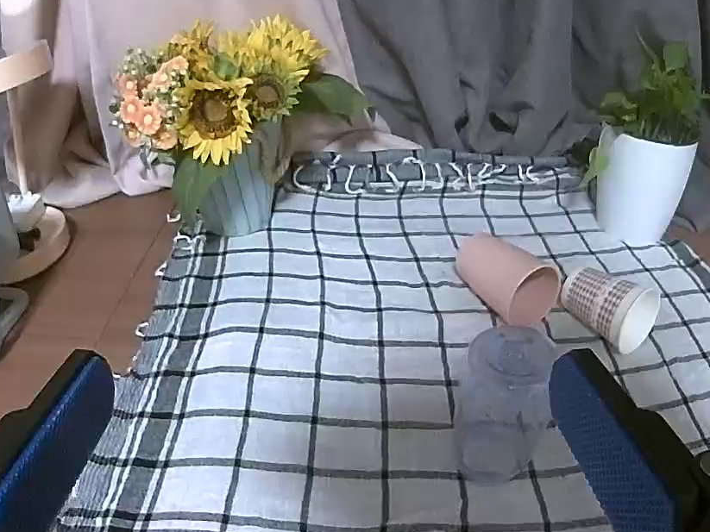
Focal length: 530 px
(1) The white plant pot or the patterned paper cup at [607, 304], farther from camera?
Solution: the white plant pot
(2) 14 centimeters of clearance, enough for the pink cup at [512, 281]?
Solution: yes
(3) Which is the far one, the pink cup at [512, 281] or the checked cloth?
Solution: the pink cup
